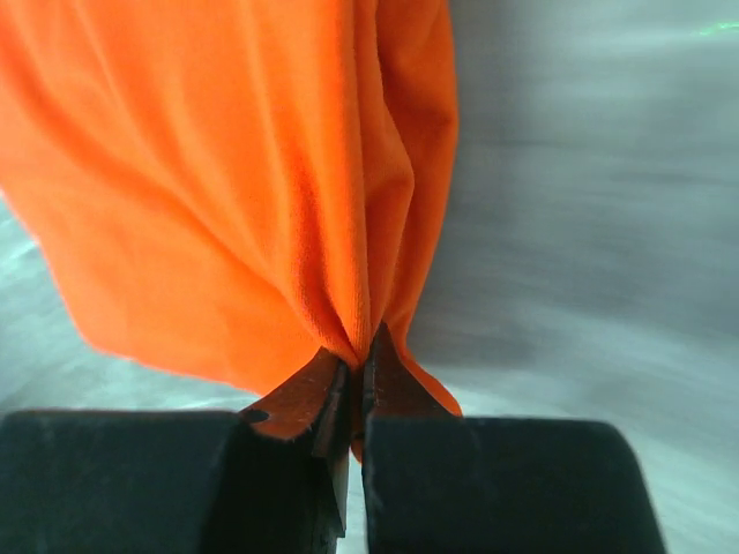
Q: Determine the distance from pixel <166, 314> to pixel <330, 81>. Answer in inches. Number only.
A: 5.4
Q: What's the distance from my viewpoint to pixel <490, 187> in inches? Number only.
A: 5.5
Q: Given pixel <680, 77> and pixel <178, 27>, return the one farther from the camera.
A: pixel <178, 27>
Q: Pixel <166, 314> — depth in inches? Number only.
A: 8.0
Q: What depth does the camera see pixel <222, 110> at in inches? Number only.
A: 6.1
Q: How far from the camera would you say pixel <275, 35> is in inches? Number only.
A: 5.0
